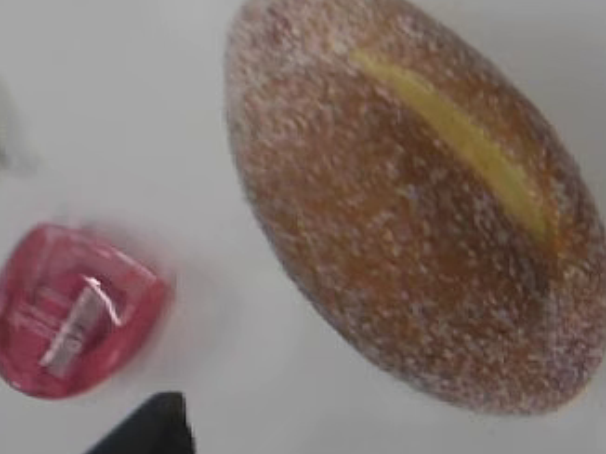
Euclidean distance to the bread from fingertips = 2.3 inches.
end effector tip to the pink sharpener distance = 5.3 inches.
